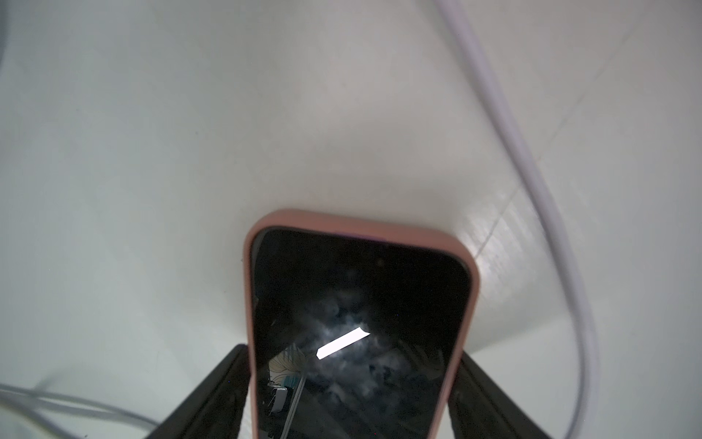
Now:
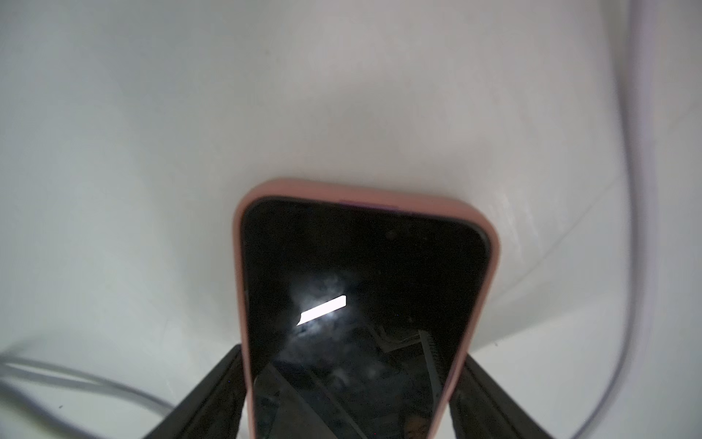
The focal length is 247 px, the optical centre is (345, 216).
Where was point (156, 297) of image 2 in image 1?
[146, 335]
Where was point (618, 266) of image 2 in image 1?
[542, 273]
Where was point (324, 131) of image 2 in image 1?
[250, 187]
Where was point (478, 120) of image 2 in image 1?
[371, 162]
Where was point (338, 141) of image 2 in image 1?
[263, 193]
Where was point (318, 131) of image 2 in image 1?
[245, 187]
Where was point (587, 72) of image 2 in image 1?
[454, 111]
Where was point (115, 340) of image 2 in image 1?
[120, 374]
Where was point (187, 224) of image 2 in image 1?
[160, 272]
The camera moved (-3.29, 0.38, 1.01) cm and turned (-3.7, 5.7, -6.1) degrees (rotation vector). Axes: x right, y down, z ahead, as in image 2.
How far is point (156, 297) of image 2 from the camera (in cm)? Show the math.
Match in image 1: (146, 335)
Lens distortion: small, but non-square pixels can throw off triangulation
Estimated depth ≈ 9.4 cm
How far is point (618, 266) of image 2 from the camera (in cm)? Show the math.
Match in image 1: (542, 273)
Lens distortion: small
Corrected for the turn = (542, 273) rotated by (3.7, -5.7, 6.1) degrees = (497, 271)
Disparity in x = 497 - 618 = -121 px
Pixels from centre = 497 - 345 = 152 px
Depth = (focal length * move right - pixels from centre * move ahead) / disparity = (247 * (-3.29) - 152 * 1.01) / (-121) = (-812.63 - 153.52) / (-121) = -966.15 / (-121) = 8.0 cm
